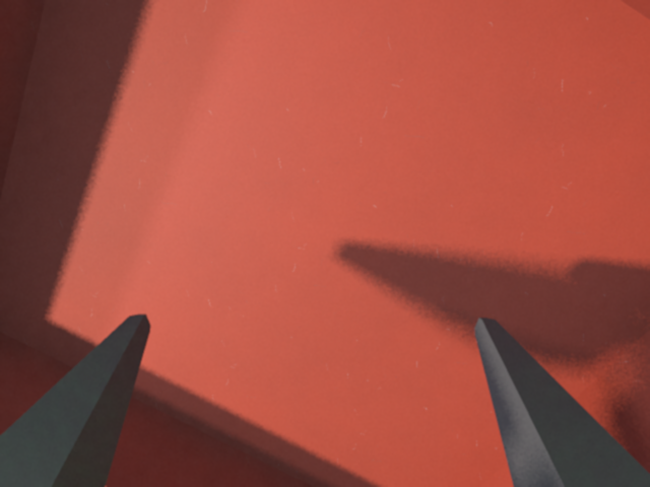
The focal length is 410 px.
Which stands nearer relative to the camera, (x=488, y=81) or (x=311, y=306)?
(x=488, y=81)

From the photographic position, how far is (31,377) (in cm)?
17.0

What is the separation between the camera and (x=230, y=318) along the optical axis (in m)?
0.164

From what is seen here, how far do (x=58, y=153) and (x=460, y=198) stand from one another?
0.468 ft

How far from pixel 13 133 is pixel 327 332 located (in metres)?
0.135

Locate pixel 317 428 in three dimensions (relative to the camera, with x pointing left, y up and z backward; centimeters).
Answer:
(0.3, -8.2, -18.0)

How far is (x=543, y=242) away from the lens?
0.456 ft

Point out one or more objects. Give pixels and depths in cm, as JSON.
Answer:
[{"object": "tray", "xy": [326, 225], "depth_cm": 14.5}]

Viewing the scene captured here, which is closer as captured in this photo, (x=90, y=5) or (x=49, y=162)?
(x=90, y=5)

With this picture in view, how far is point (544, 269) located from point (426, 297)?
0.042m

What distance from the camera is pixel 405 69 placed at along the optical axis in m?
0.124

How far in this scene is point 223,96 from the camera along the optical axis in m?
0.133

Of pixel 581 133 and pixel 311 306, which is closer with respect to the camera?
pixel 581 133

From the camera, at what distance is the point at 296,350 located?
16.6cm

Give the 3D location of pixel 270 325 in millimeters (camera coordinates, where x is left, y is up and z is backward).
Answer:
(22, -33, -163)

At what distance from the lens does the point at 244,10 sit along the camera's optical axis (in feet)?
0.404

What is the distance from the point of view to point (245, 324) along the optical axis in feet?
0.539

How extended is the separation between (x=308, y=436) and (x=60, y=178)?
14.6 centimetres
